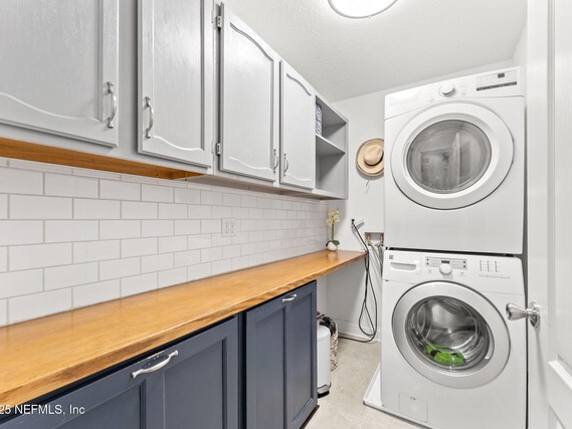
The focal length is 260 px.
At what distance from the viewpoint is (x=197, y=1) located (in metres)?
1.13

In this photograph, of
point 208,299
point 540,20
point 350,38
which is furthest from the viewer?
point 350,38

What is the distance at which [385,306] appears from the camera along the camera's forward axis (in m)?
1.68

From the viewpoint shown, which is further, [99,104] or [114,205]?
[114,205]

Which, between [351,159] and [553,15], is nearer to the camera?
[553,15]

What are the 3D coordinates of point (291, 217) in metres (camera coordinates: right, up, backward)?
(0.05, -0.03, -2.35)

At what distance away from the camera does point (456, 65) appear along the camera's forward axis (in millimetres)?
2190

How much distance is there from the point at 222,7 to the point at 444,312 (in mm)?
2111

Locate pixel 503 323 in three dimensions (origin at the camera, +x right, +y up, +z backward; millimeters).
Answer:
(1180, -588, -1352)

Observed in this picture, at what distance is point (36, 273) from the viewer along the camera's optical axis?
0.93 meters

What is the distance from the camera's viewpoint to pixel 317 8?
157 centimetres

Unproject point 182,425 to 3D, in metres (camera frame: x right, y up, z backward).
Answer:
(-0.33, -0.68, -0.85)

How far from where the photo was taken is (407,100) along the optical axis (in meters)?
1.72

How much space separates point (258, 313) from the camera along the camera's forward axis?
1.14m

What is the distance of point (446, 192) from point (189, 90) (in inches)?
61.5

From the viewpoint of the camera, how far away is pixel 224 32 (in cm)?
124

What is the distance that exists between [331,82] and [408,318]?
7.13ft

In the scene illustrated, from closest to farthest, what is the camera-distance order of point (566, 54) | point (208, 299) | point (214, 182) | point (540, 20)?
1. point (566, 54)
2. point (540, 20)
3. point (208, 299)
4. point (214, 182)

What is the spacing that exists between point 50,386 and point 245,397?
731mm

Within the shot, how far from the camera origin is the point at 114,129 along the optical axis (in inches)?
33.6

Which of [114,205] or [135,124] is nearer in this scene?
[135,124]

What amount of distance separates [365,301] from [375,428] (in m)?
1.28

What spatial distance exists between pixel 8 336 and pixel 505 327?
2091 mm
